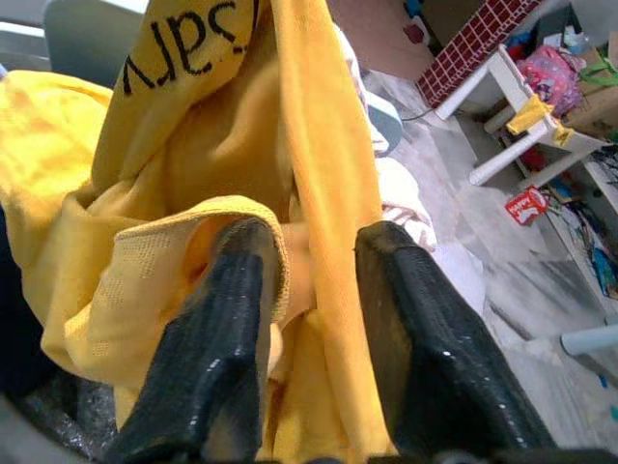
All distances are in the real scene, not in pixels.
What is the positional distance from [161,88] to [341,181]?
0.071 m

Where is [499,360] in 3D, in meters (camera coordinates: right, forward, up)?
(0.030, 0.060, -0.020)

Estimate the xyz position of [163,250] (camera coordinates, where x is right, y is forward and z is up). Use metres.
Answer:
(-0.035, 0.094, -0.005)

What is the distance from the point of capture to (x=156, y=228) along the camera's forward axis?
0.090 metres

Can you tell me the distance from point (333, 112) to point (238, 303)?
0.300 feet

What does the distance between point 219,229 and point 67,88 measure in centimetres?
30.2

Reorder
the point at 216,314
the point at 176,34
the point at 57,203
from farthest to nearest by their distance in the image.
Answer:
the point at 57,203 > the point at 176,34 > the point at 216,314

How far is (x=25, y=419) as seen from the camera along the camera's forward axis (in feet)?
0.735

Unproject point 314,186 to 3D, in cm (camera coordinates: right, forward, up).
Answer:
(0.2, 13.2, 1.4)

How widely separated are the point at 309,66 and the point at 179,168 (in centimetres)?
6.5

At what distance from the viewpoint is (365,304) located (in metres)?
0.091

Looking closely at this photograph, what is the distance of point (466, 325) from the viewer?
0.204ft

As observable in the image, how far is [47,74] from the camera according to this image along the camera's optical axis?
31.5 cm

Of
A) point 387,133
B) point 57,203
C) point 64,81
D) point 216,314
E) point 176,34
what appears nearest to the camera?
point 216,314

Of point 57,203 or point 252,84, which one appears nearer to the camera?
point 252,84

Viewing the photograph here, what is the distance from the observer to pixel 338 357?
0.432 feet

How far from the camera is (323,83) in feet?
0.434

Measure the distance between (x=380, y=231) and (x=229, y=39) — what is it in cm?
8.5

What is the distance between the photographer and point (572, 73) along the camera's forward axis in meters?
1.471

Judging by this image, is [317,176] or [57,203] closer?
[317,176]

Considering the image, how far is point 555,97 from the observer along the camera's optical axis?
148.3cm

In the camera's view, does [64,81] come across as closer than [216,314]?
No

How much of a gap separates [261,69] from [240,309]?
0.322 feet
